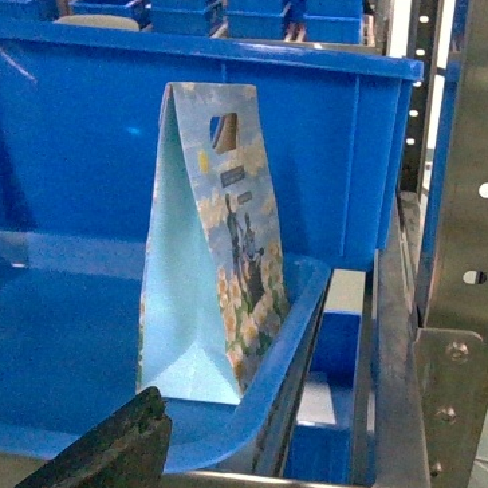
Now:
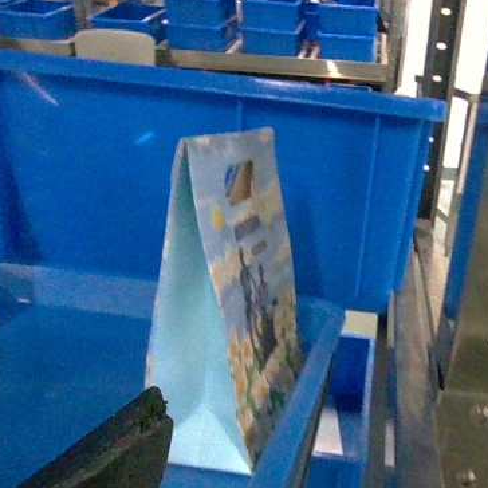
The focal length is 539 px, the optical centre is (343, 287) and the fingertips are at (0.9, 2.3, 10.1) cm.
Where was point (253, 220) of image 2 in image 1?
[238, 170]
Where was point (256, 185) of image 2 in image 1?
[241, 138]
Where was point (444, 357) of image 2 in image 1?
[422, 299]
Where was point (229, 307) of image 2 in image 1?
[217, 247]
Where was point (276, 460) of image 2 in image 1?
[263, 389]
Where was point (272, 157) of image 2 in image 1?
[256, 113]
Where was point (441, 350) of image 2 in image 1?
[420, 294]
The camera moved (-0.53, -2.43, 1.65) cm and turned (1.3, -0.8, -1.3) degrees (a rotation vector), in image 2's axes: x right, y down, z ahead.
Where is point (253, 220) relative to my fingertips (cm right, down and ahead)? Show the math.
Match in image 1: (238, 170)
Lens distortion: small
With the camera's turn undone = (238, 170) rotated by (-1.3, 0.8, 1.3) degrees = (249, 181)
Disparity in y = 181 - 220 = -39 px
Pixels from centre = 181 - 287 = -106 px
Depth = (focal length × move down - pixels from centre × move ahead) / disparity = (539 × (-2.43) - (-106) × 1.65) / (-39) = (-1309.77 - (-174.9)) / (-39) = -1134.87 / (-39) = 29.1 cm
Right of the camera = (x - centre x) × depth / focal length = (253 - 343) × 29.1 / 539 = -4.9 cm
Down from the camera = (y - centre y) × depth / focal length = (220 - 287) × 29.1 / 539 = -3.6 cm
Offset = (right, down, depth) - fingertips = (-4.9, -3.6, 29.1) - (0.9, 2.3, 10.1) = (-5.8, -5.9, 19.0) cm
Would closing now pinch that exact spot? no
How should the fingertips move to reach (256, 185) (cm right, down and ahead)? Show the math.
Match in image 1: (241, 138)
Lens distortion: small
With the camera's turn undone = (241, 138) rotated by (-1.3, 0.8, 1.3) degrees = (253, 149)
Disparity in y = 149 - 185 = -36 px
Pixels from centre = 149 - 287 = -138 px
Depth = (focal length × move down - pixels from centre × move ahead) / disparity = (539 × (-2.43) - (-138) × 1.65) / (-36) = (-1309.77 - (-227.7)) / (-36) = -1082.07 / (-36) = 30.1 cm
Right of the camera = (x - centre x) × depth / focal length = (256 - 343) × 30.1 / 539 = -4.9 cm
Down from the camera = (y - centre y) × depth / focal length = (185 - 287) × 30.1 / 539 = -5.7 cm
Offset = (right, down, depth) - fingertips = (-4.9, -5.7, 30.1) - (0.9, 2.3, 10.1) = (-5.8, -8.0, 20.0) cm
Would closing now pinch that exact spot? no
